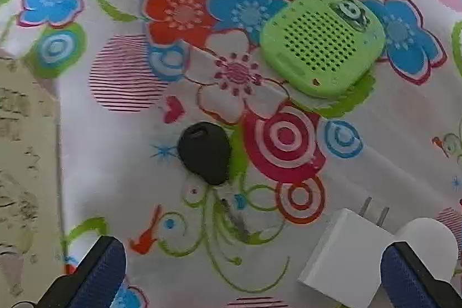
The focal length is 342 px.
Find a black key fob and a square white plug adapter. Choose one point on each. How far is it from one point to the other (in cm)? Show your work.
Black key fob: at (206, 153), depth: about 20.2 cm
Square white plug adapter: at (345, 267), depth: about 16.5 cm
Difference in the image plane: about 9.5 cm
Depth difference = 20.2 - 16.5 = 3.7 cm
Total distance = sqrt(difference in the image plane^2 + depth difference^2) = sqrt(9.5^2 + 3.7^2) = 10.2 cm
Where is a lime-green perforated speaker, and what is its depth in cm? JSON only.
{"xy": [322, 41], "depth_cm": 22.5}
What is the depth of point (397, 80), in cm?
22.7
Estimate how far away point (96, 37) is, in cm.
23.0
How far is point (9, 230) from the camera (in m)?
0.124
